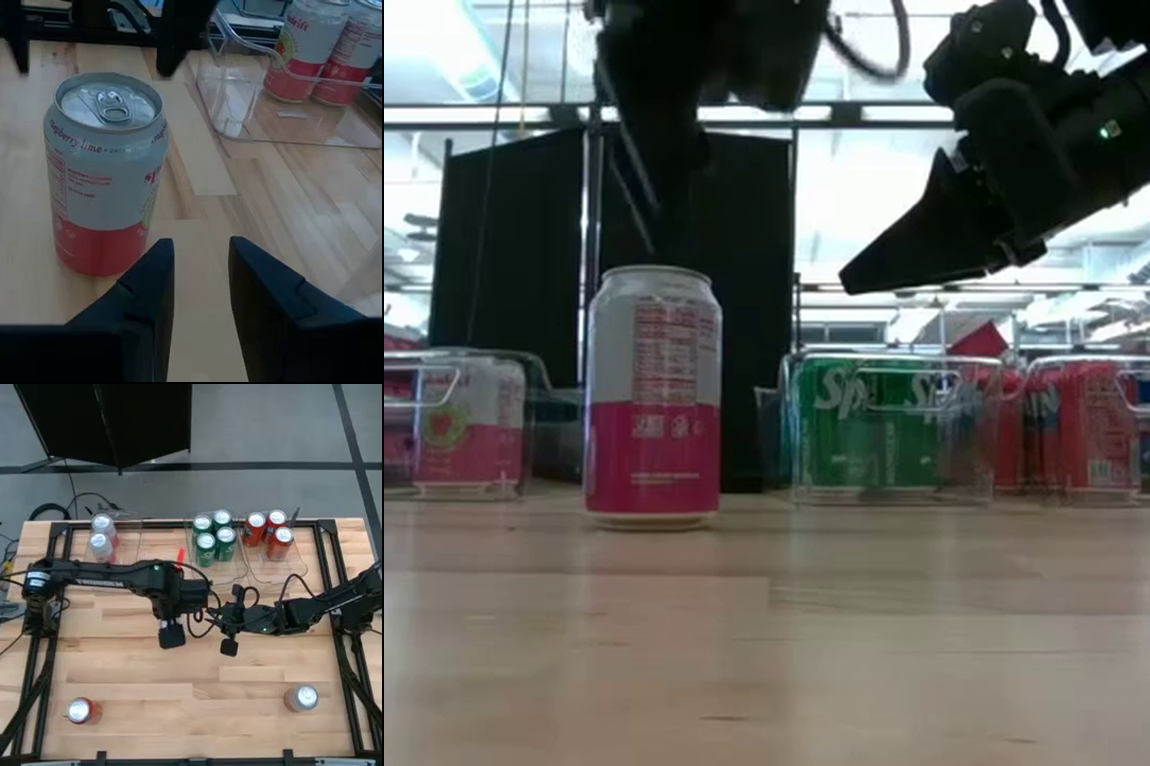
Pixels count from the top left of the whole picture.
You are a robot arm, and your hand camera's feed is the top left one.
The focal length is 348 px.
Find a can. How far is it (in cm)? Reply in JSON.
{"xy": [104, 174], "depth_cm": 16.9}
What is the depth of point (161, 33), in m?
0.160
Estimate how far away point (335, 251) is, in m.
0.292
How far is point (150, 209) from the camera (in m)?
0.213
